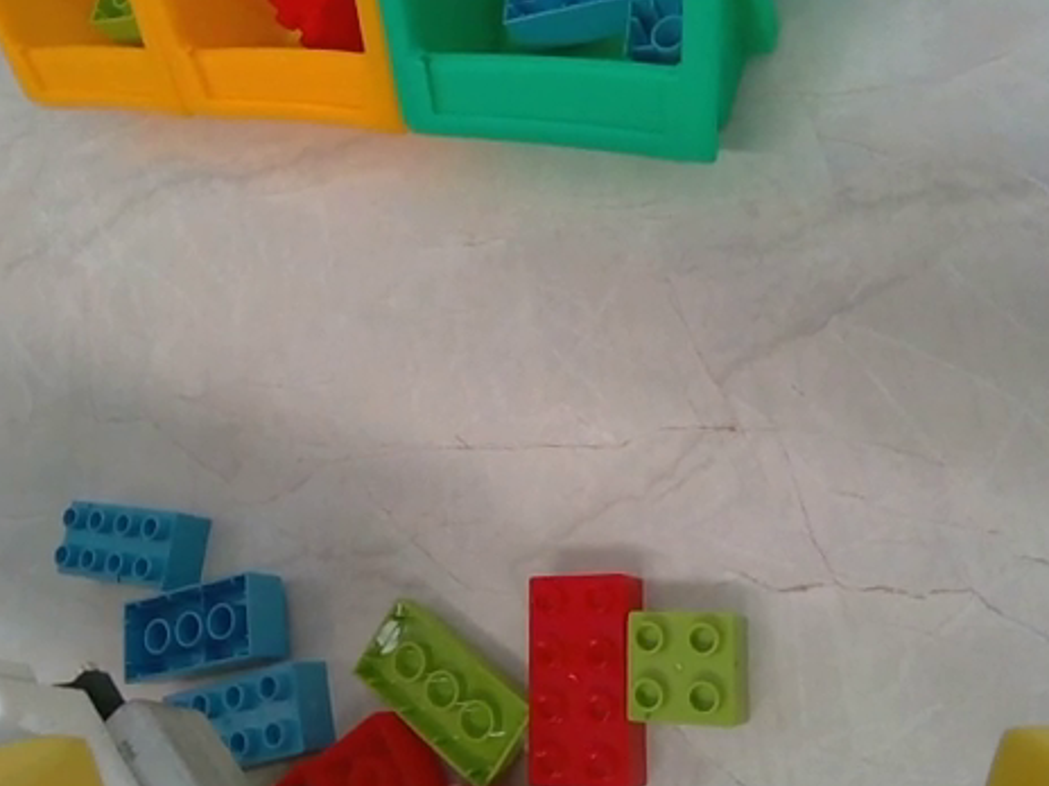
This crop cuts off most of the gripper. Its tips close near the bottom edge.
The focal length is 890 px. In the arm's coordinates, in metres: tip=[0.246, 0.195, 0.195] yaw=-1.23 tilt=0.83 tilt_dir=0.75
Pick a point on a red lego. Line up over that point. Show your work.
Red lego: pixel (586, 746)
Going straight down, the gripper lands at: (796, 725)
Gap right in the picture ≈ -0.058 m
Gap up in the picture ≈ -0.005 m
Picture right, in the arm's axes = (cos(yaw), sin(yaw)) = (cos(-1.23), sin(-1.23)) = (0.334, -0.942)
Picture up, in the arm's axes = (-sin(yaw), cos(yaw)) = (0.942, 0.334)
Move = gap right * picture right + gap up * picture up = -0.058 * (0.334, -0.942) + (-0.005) * (0.942, 0.334) = (-0.024, 0.053) m
Goal = tip + move = (0.246, 0.195) + (-0.024, 0.053) = (0.222, 0.248) m
Distance to move = sqrt((-0.024)^2 + 0.053^2) = 0.058 m
Lined up to begin with (within 0.02 m)? 0.058 >= 0.02, so no
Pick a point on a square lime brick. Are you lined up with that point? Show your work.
Square lime brick: pixel (686, 656)
Going straight down, the gripper lands at: (796, 725)
Gap right in the picture ≈ -0.027 m
Gap up in the picture ≈ 0.020 m
Picture right, in the arm's axes = (cos(yaw), sin(yaw)) = (cos(-1.23), sin(-1.23)) = (0.334, -0.942)
Picture up, in the arm's axes = (-sin(yaw), cos(yaw)) = (0.942, 0.334)
Move = gap right * picture right + gap up * picture up = -0.027 * (0.334, -0.942) + 0.020 * (0.942, 0.334) = (0.010, 0.032) m
Goal = tip + move = (0.246, 0.195) + (0.010, 0.032) = (0.256, 0.227) m
Distance to move = sqrt(0.010^2 + 0.032^2) = 0.034 m
Lined up (within 0.02 m)? 0.034 >= 0.02, so no
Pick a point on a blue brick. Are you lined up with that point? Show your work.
Blue brick: pixel (224, 622)
Going straight down, the gripper lands at: (796, 725)
Gap right in the picture ≈ -0.203 m
Gap up in the picture ≈ 0.038 m
Picture right, in the arm's axes = (cos(yaw), sin(yaw)) = (cos(-1.23), sin(-1.23)) = (0.334, -0.942)
Picture up, in the arm's axes = (-sin(yaw), cos(yaw)) = (0.942, 0.334)
Move = gap right * picture right + gap up * picture up = -0.203 * (0.334, -0.942) + 0.038 * (0.942, 0.334) = (-0.032, 0.204) m
Goal = tip + move = (0.246, 0.195) + (-0.032, 0.204) = (0.214, 0.399) m
Distance to move = sqrt((-0.032)^2 + 0.204^2) = 0.206 m
Lined up (within 0.02 m)? 0.206 >= 0.02, so no
